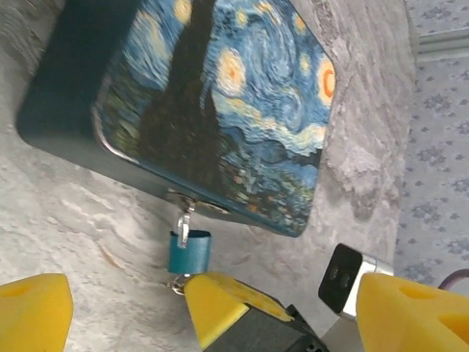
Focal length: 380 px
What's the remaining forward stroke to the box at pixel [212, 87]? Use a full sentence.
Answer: Depth-wise, along the approach, the box at pixel [212, 87] lies in front of the fingers by 0.101 m.
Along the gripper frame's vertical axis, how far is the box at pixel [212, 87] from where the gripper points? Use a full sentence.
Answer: The TCP, moving up or down in the gripper frame to center on the box at pixel [212, 87], needs to go 0.024 m up.
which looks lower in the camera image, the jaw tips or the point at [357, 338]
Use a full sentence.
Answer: In the camera image, the point at [357, 338] appears lower than the jaw tips.
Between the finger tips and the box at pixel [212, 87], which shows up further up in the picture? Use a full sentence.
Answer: The box at pixel [212, 87] is further up in the picture.
